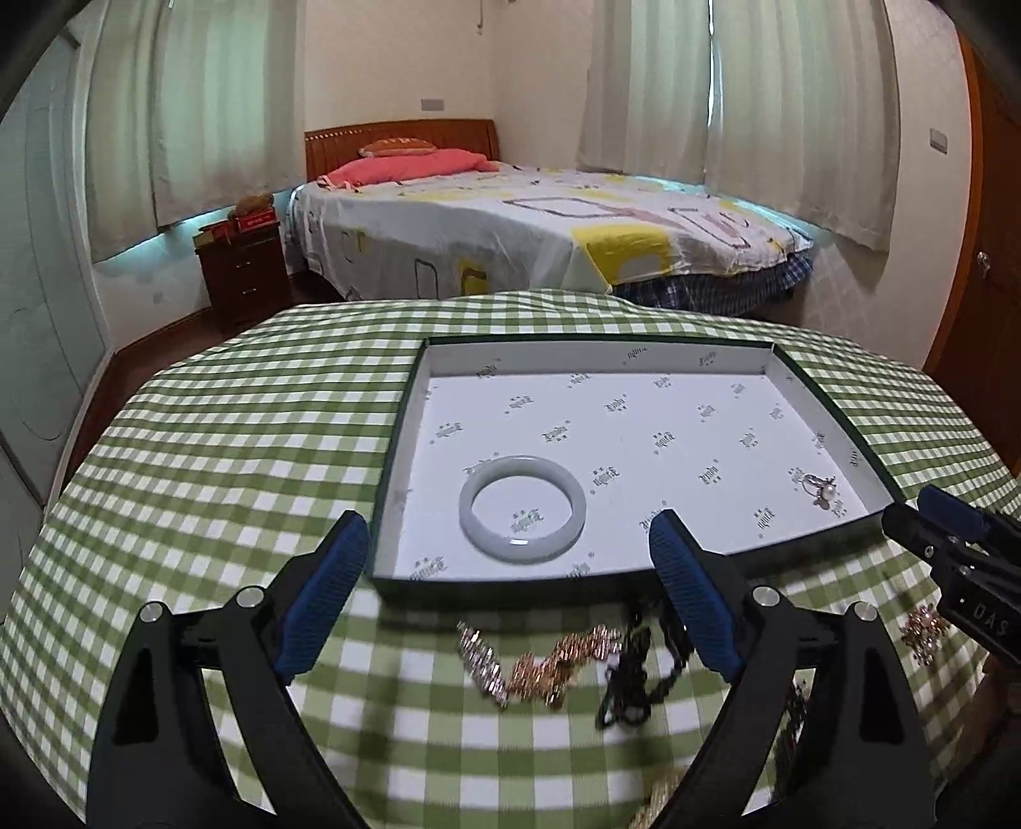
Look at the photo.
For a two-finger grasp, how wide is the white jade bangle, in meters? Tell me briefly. Roughly 0.068 m.
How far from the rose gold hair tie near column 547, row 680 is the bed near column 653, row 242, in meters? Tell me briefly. 0.616 m or so.
